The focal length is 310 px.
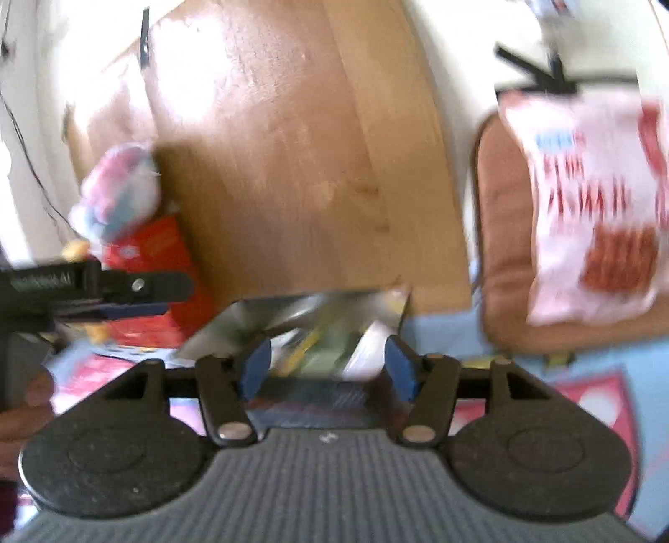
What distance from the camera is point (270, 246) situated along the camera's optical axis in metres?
0.45

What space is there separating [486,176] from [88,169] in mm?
747

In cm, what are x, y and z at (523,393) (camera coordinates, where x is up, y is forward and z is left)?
(-3.4, 6.8, -5.3)

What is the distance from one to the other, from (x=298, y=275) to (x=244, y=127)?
0.733 ft

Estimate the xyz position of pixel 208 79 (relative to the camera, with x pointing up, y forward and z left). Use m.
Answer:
(0.264, 0.352, 0.167)

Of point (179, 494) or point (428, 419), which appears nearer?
point (179, 494)

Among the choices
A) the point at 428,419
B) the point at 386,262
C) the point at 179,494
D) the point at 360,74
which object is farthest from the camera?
the point at 386,262

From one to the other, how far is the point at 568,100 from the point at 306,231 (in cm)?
38.0

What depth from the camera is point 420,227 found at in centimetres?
36.7

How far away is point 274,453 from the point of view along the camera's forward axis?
5.0 cm

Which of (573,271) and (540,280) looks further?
(540,280)

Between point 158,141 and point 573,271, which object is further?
point 158,141

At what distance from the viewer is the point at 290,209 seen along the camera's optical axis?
1.338 ft

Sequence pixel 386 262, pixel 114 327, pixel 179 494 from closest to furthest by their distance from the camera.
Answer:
pixel 179 494 < pixel 386 262 < pixel 114 327

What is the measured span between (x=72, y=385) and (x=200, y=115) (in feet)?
1.69

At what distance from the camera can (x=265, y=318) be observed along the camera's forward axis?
35.4 cm

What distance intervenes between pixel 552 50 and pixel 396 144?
235 mm

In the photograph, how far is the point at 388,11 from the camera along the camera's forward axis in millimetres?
252

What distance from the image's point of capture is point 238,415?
0.06 meters

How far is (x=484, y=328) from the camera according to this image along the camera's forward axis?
1.015ft

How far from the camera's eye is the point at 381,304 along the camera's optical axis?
0.28 m

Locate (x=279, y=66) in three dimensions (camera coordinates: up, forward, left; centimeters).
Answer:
(24.6, 31.5, 5.9)

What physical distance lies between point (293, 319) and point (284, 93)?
0.879ft
